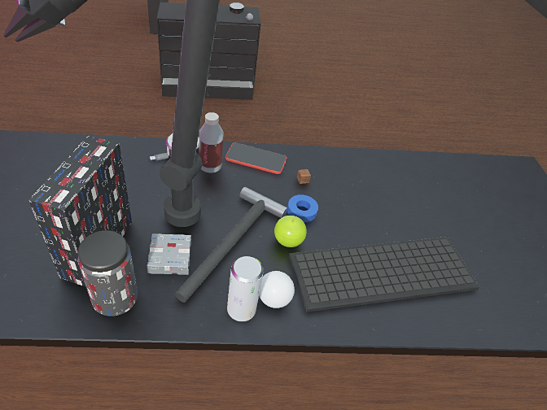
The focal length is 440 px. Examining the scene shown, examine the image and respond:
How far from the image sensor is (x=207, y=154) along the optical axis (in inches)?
39.54

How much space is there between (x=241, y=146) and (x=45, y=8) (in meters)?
0.541

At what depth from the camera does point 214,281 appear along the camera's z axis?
838 millimetres

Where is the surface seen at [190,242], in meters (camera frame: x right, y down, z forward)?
(-0.170, 0.076, 0.889)

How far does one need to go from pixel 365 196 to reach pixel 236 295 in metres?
0.465

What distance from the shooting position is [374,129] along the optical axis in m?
2.785

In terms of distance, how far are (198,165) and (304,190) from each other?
299mm

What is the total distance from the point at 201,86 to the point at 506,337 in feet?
2.334

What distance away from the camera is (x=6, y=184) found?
3.073ft

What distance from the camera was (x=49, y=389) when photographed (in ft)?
4.810

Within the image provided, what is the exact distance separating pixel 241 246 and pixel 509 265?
56.8 cm

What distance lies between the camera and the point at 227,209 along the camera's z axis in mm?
971

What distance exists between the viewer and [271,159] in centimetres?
109.7

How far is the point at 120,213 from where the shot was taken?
83.7 centimetres

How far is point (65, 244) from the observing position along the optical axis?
0.703 meters

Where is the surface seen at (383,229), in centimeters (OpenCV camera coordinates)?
(24.3, 5.5, 99.0)

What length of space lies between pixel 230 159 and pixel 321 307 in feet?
1.454

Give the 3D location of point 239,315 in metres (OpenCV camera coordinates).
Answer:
(-0.060, 0.194, 0.766)
